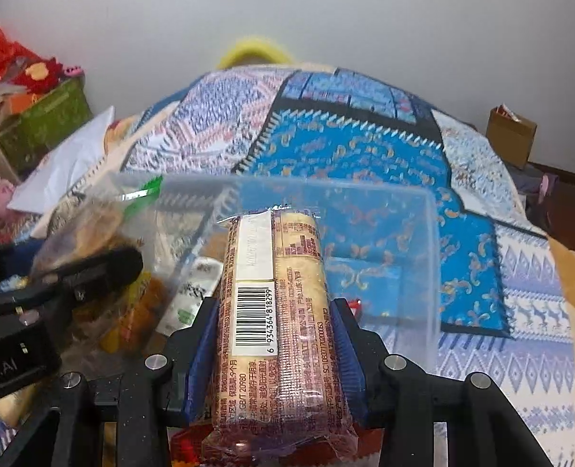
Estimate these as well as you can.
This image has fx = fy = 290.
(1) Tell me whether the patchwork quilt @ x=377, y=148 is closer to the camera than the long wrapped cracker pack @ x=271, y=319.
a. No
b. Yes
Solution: a. No
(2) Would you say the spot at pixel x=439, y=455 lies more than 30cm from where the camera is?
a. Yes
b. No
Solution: b. No
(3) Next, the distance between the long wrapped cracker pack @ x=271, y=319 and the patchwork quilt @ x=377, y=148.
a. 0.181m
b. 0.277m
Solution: b. 0.277m
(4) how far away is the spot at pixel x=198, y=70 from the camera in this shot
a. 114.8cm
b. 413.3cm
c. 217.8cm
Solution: a. 114.8cm
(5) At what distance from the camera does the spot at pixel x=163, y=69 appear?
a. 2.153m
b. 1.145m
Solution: b. 1.145m
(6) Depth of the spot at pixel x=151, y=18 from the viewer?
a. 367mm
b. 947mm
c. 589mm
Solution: b. 947mm
